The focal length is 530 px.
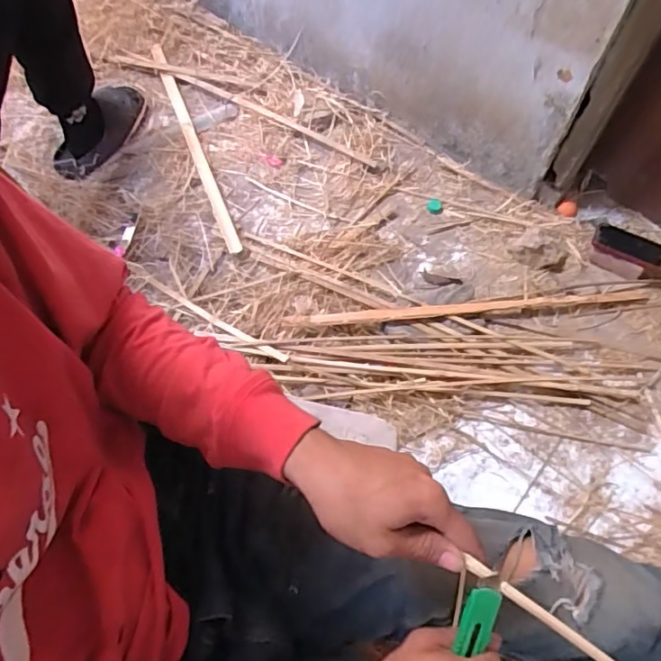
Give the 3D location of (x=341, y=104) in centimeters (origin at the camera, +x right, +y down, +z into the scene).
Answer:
(2.7, -54.1, 127.4)

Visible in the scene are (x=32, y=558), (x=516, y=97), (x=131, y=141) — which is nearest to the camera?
(x=32, y=558)

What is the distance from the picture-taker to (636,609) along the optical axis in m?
0.472

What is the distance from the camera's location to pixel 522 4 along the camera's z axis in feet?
2.957

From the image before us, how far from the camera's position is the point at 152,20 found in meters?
1.422

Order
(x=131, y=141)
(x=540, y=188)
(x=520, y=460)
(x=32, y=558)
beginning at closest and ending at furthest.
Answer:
(x=32, y=558)
(x=520, y=460)
(x=540, y=188)
(x=131, y=141)

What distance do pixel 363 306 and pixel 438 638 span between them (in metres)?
0.694

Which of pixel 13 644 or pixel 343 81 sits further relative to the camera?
pixel 343 81

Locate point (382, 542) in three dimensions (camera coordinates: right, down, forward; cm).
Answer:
(3.5, 14.4, 36.1)

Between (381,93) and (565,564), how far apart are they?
108.1 cm

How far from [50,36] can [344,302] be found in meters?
0.752

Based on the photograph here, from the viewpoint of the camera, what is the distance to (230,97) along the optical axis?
131.9 centimetres

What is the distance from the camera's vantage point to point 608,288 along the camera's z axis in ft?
3.439

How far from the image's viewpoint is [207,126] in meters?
1.286

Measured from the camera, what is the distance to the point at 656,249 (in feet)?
3.450

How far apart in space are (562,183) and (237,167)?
2.321 feet

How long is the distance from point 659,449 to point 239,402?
0.840 meters

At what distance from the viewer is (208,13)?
1421mm

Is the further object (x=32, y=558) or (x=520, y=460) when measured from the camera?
(x=520, y=460)

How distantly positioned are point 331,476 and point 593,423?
2.425ft

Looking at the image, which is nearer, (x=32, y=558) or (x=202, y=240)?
(x=32, y=558)

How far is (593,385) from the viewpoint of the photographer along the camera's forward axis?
953mm

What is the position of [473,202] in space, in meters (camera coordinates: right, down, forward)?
(0.314, -0.282, 1.173)
